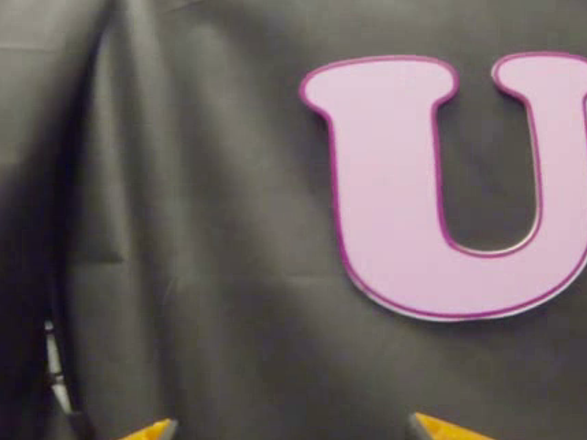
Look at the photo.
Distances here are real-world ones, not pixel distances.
| distance between point (491,81) and point (97,115) | 43.4 cm |
| camera range to point (127,388) | 43.5 cm |
| depth reading for point (111,305) | 44.3 cm |
| point (97,115) camera depth | 44.0 cm |
| point (338,314) distance to camera | 45.8 cm |
